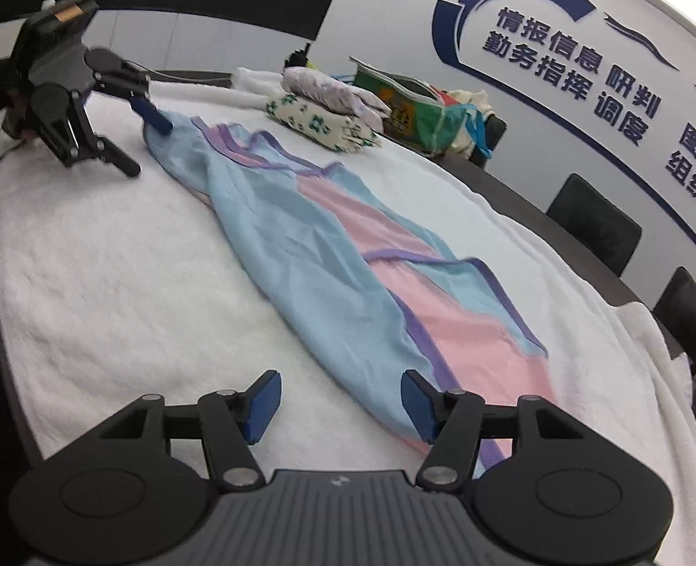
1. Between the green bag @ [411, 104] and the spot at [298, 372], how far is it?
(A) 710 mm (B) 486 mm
A
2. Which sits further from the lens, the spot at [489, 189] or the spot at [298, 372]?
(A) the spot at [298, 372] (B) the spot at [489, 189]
B
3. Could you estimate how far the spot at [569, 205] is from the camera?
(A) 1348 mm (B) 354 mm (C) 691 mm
A
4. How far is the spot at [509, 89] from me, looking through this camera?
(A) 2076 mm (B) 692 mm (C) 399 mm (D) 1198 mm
A
